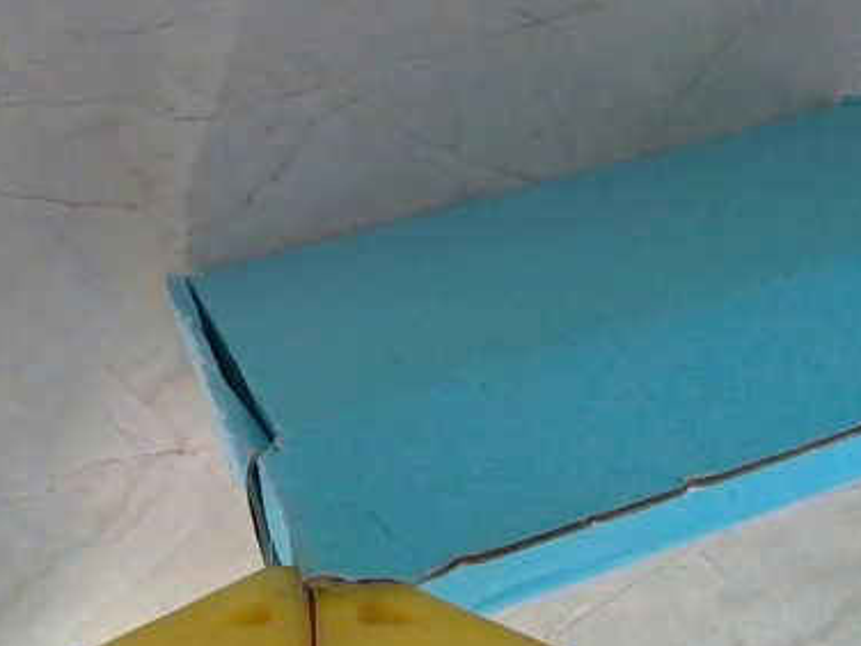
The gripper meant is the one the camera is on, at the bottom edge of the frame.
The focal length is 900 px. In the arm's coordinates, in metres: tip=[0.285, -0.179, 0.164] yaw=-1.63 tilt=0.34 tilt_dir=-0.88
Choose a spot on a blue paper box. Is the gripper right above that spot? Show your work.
Blue paper box: pixel (445, 461)
Going straight down, the gripper lands at: (166, 296)
Gap right in the picture ≈ 0.020 m
Gap up in the picture ≈ 0.009 m, ignoring height (the point only appears below the landing spot because of the viewpoint)
Picture right, in the arm's axes = (cos(yaw), sin(yaw)) = (cos(-1.63), sin(-1.63)) = (-0.059, -0.998)
Picture up, in the arm's axes = (-sin(yaw), cos(yaw)) = (0.998, -0.059)
Move = gap right × picture right + gap up × picture up = 0.020 × (-0.059, -0.998) + 0.009 × (0.998, -0.059) = (0.008, -0.020) m
New position = tip + move = (0.285, -0.179) + (0.008, -0.020) = (0.293, -0.199) m
Distance to move = √(0.008² + (-0.020)²) = 0.022 m
Lined up (within 0.02 m)? 0.022 ≥ 0.02, so no
